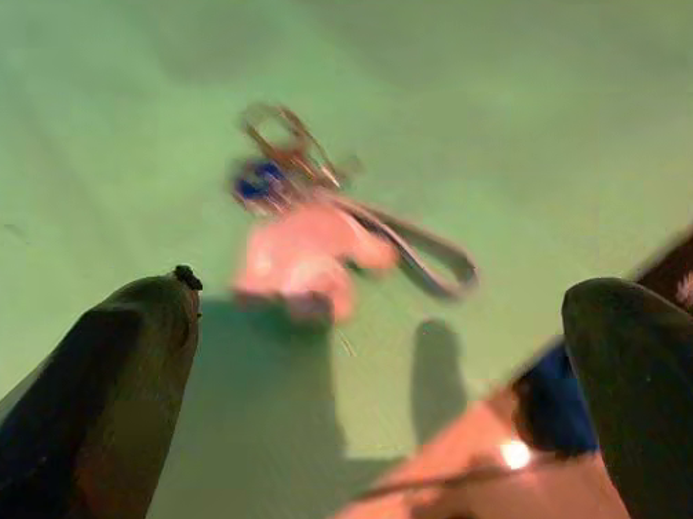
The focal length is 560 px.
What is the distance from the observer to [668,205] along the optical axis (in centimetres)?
22.2

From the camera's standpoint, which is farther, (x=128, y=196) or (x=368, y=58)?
(x=368, y=58)

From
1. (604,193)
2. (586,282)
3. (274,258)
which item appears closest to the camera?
(586,282)

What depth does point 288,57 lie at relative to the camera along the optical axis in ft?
0.761

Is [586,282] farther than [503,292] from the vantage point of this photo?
No

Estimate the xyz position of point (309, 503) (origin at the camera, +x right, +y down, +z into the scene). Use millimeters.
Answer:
(-10, 65, 150)

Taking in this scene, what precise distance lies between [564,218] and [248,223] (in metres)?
0.116

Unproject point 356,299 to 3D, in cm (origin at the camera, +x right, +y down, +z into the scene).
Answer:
(0.3, 1.3, 18.0)

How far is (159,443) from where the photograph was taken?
81 millimetres

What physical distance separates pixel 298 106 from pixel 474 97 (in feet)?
0.248

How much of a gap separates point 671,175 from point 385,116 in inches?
4.74

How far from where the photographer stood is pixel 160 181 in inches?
7.61

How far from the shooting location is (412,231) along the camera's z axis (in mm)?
196

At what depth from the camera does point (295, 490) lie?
0.150m

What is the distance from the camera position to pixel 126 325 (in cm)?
7.7

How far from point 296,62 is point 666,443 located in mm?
200

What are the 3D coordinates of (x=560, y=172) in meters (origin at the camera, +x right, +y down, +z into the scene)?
(0.084, -0.034, 0.221)

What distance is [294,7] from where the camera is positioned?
0.815ft

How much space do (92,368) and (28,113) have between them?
17.0cm

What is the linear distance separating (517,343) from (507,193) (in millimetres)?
60

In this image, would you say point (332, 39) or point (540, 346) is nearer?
point (540, 346)

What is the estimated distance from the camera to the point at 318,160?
20.6cm

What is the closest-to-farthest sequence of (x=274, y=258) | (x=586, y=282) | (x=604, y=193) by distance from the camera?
(x=586, y=282), (x=274, y=258), (x=604, y=193)
